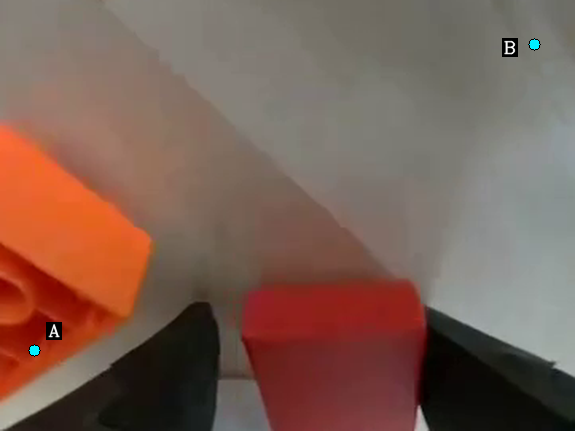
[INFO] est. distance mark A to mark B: 3.8 inches
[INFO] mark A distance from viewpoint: 3.6 inches
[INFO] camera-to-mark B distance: 3.1 inches
